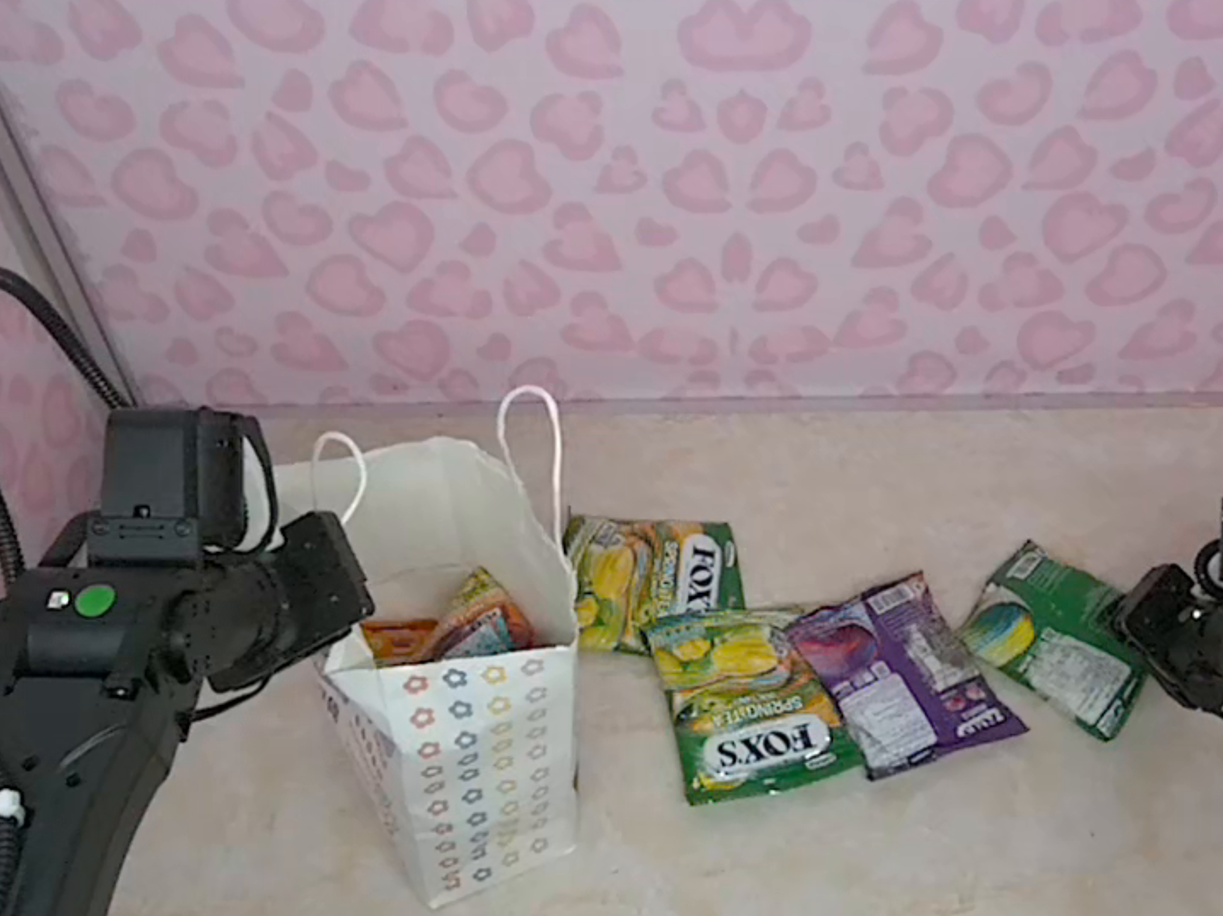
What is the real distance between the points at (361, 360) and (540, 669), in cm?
57.2
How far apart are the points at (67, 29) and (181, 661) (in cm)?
66.3
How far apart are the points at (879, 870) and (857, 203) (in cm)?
55.3
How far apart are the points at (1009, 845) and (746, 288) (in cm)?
53.4
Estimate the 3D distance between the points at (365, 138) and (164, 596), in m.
0.629
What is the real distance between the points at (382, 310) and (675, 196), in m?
0.294
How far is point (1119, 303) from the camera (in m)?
1.183
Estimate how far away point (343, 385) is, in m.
1.234
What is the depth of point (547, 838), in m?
0.925
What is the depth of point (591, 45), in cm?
98.9
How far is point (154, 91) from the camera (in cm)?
100.0
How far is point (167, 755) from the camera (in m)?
0.516
